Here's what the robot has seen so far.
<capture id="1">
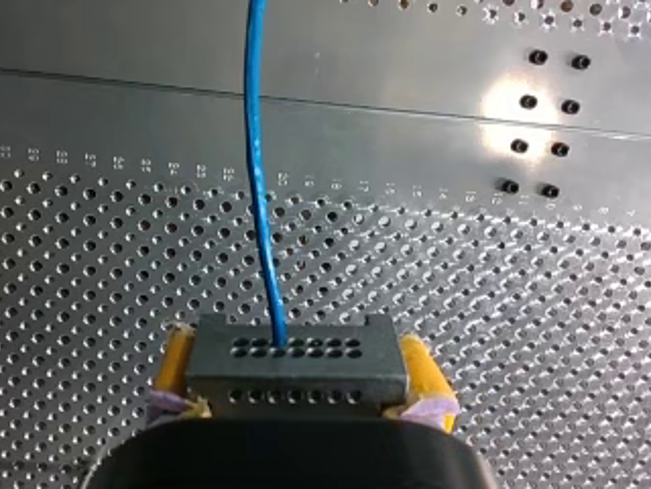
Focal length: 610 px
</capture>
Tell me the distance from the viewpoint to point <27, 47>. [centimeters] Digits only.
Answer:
41.2
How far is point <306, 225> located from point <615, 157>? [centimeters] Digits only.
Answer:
22.9
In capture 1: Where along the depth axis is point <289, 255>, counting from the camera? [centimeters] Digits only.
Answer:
46.6
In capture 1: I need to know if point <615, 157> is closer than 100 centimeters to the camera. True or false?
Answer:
true
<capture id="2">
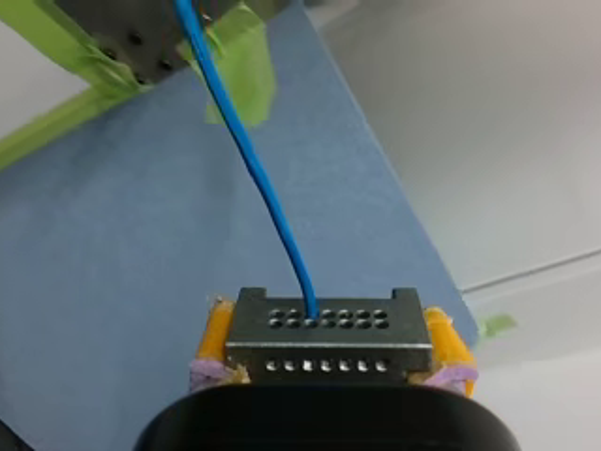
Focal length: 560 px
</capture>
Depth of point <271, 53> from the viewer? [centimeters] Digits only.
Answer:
58.2
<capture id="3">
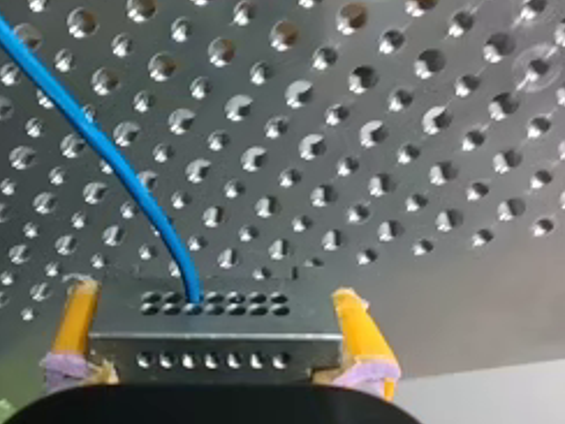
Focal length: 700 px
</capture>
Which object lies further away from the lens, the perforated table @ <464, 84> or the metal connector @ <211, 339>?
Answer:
perforated table
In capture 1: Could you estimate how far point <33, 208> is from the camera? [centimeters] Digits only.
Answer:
44.3
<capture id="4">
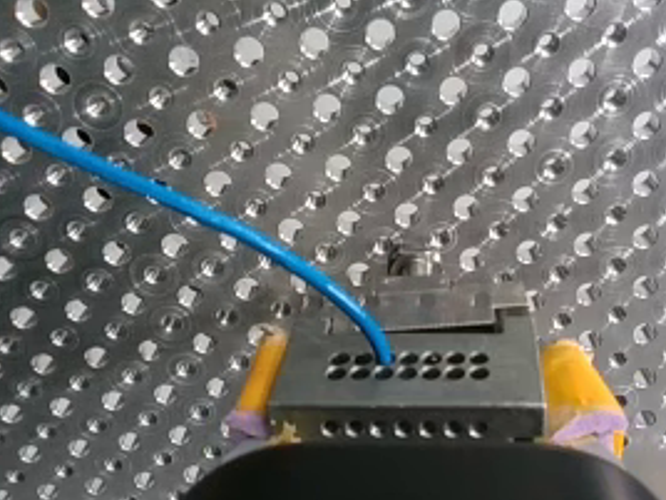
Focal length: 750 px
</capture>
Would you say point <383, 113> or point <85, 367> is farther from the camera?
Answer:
point <85, 367>
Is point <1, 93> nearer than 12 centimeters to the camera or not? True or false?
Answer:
false
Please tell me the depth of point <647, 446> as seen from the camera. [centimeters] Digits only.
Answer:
28.5
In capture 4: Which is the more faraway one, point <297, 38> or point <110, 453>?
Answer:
point <110, 453>
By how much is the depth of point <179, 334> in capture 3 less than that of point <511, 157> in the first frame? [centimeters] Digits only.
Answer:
34.7
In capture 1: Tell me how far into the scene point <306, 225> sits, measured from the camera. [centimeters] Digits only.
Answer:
46.0
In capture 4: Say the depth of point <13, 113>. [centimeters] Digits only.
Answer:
24.5
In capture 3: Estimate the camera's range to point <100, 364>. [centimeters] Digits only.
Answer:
11.0
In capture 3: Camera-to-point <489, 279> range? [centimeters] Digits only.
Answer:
26.7
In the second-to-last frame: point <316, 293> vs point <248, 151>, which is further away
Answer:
point <248, 151>
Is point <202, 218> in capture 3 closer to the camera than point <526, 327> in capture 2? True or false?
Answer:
true
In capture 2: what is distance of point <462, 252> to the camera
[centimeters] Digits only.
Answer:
74.3
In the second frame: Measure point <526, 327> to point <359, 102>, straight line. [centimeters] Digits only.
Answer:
39.9
